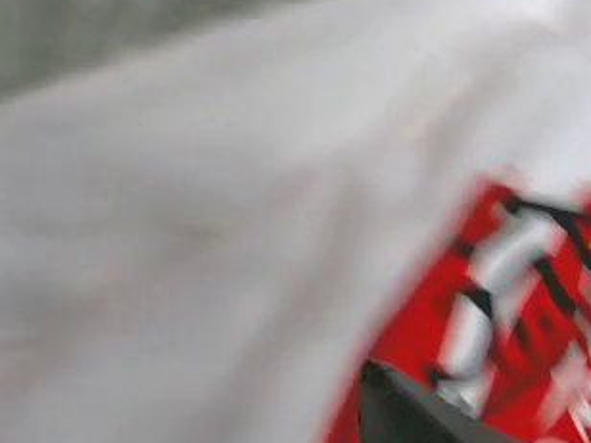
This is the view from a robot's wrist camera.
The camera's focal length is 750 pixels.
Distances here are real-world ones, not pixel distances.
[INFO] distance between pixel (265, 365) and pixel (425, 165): 3.7 in
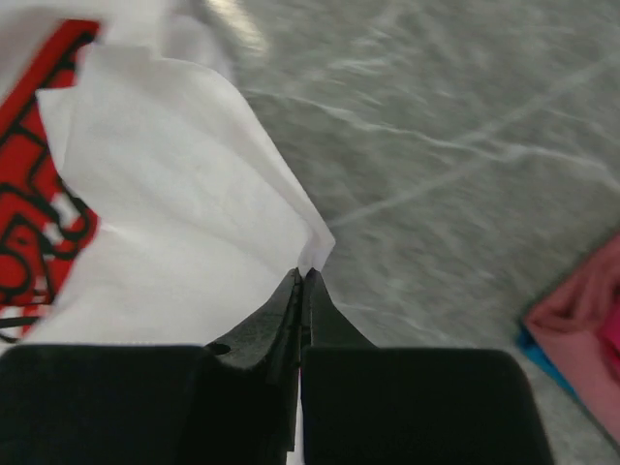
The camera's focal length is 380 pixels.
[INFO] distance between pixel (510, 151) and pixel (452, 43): 3.7 in
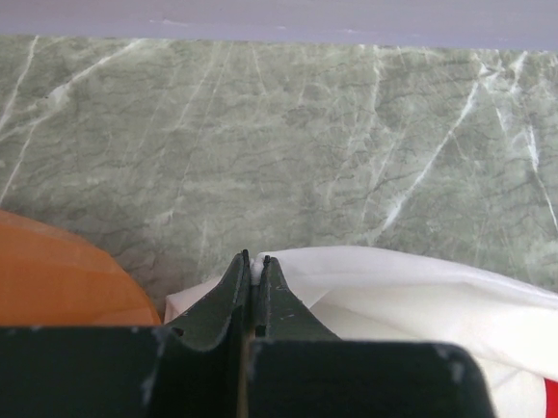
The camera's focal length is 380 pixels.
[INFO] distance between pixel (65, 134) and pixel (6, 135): 1.4 in
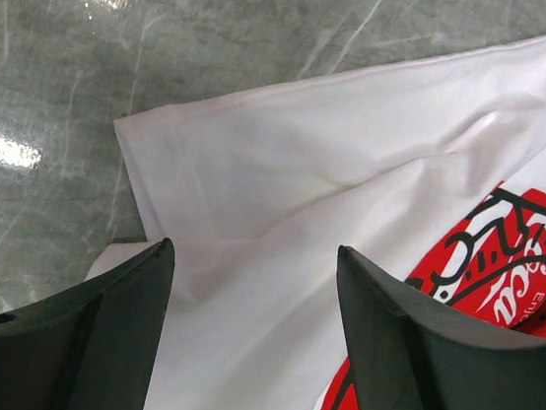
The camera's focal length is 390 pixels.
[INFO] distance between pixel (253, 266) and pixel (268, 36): 4.5 in
